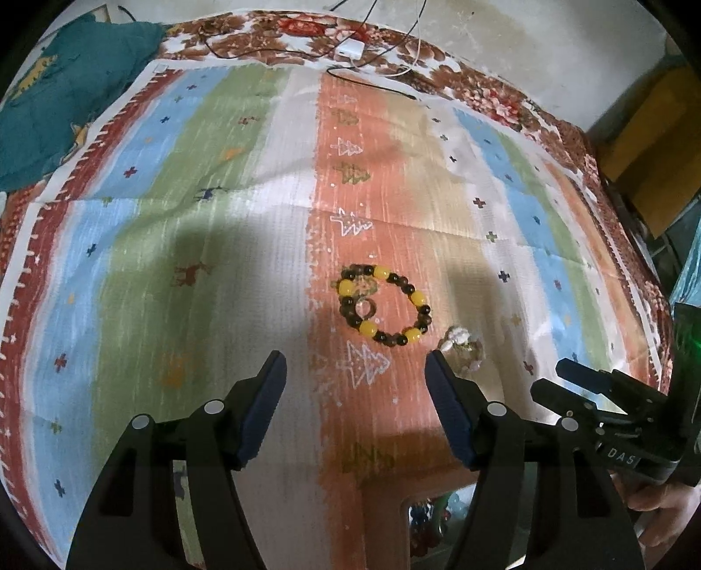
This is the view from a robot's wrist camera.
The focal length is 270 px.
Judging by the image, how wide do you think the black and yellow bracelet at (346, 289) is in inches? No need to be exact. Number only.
4
